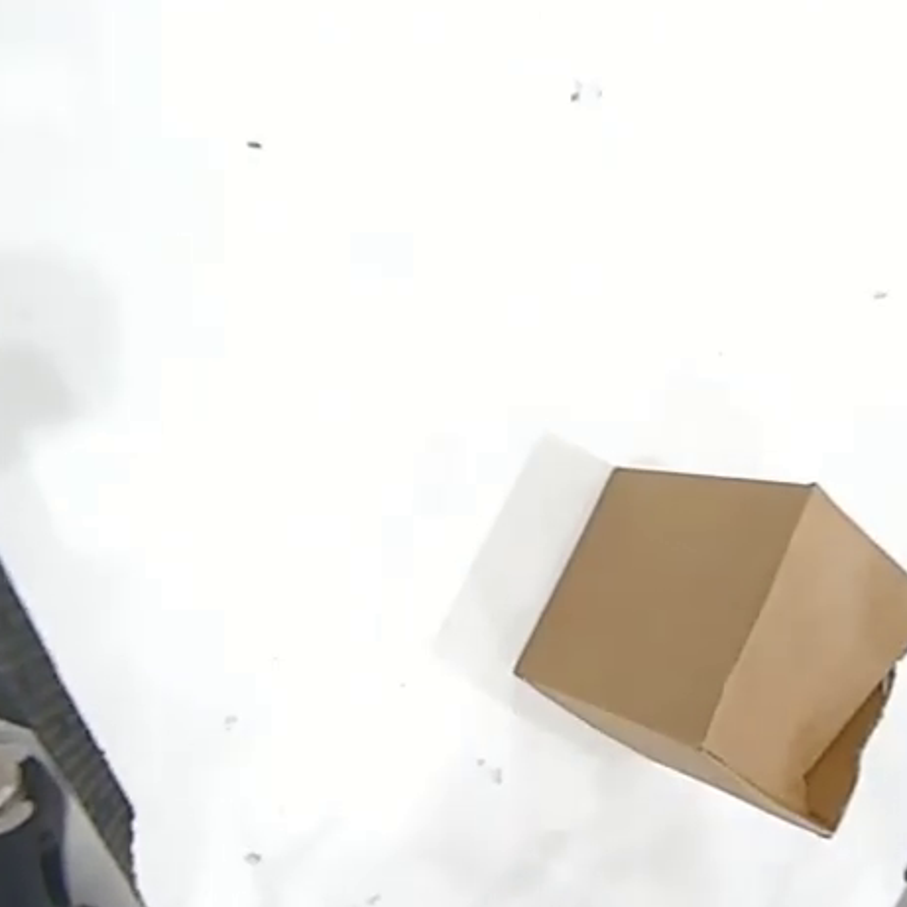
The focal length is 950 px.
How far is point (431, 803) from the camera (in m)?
0.292
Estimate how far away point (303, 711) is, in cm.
26.2
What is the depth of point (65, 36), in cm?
20.3
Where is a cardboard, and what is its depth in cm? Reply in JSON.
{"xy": [726, 626], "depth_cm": 25.0}
